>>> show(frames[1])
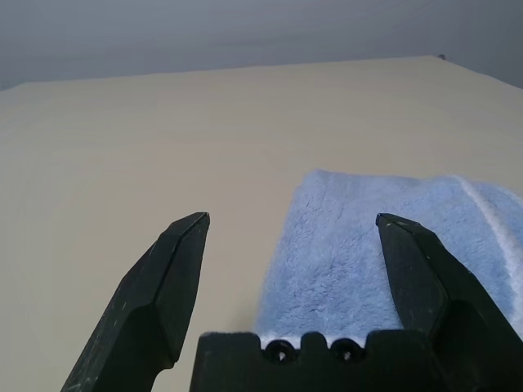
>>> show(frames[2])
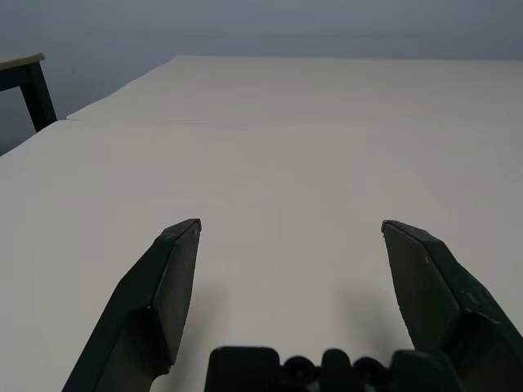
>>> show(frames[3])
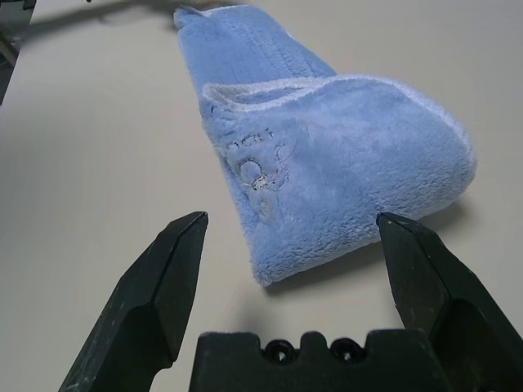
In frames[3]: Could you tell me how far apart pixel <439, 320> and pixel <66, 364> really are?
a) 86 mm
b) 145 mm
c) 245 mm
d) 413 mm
b) 145 mm
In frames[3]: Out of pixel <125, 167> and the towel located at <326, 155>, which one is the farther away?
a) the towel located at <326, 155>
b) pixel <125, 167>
b) pixel <125, 167>
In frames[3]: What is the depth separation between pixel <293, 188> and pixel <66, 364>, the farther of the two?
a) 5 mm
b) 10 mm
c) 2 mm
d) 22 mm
d) 22 mm
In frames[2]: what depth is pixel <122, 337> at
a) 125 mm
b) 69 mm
b) 69 mm
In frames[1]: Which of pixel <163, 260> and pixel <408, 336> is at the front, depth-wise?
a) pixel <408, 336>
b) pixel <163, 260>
a) pixel <408, 336>
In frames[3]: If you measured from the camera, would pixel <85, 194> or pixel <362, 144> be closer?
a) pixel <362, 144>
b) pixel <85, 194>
a) pixel <362, 144>
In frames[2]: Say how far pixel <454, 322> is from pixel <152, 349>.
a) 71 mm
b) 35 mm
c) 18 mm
a) 71 mm
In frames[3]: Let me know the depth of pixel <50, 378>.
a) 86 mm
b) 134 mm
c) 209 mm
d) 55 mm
b) 134 mm
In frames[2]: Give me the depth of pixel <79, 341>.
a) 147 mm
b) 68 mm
a) 147 mm
